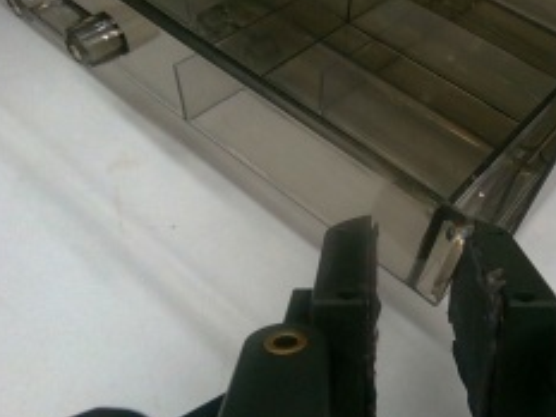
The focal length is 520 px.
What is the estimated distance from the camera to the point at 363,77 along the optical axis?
8.17 inches

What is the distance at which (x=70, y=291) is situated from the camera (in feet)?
0.51

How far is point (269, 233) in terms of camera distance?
16.4 cm

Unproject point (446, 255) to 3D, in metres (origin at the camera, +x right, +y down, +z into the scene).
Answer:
(0.030, 0.008, 0.090)

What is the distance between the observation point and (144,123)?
0.638 feet

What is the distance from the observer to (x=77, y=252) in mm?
163

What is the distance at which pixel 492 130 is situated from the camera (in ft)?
0.60

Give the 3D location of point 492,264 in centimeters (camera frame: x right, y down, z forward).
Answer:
(3.4, 0.9, 7.8)

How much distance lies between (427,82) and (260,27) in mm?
73

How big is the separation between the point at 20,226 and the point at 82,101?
55mm

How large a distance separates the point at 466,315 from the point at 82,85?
0.17 m

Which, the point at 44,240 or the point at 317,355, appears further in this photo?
the point at 44,240

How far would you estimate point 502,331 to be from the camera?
0.228 ft

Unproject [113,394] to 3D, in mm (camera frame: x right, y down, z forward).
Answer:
(-41, 47, 137)

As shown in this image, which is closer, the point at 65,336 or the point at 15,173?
the point at 65,336

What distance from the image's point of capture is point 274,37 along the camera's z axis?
0.22 m

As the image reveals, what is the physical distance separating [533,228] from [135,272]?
0.13 m

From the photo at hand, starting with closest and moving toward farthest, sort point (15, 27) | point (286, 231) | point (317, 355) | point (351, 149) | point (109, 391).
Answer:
1. point (317, 355)
2. point (351, 149)
3. point (109, 391)
4. point (286, 231)
5. point (15, 27)

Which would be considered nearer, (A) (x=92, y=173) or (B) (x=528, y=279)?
(B) (x=528, y=279)

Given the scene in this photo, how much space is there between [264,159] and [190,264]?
44mm

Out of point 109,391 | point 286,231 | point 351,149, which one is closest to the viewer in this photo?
point 351,149

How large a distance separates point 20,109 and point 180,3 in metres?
0.08

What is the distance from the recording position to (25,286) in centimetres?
15.6
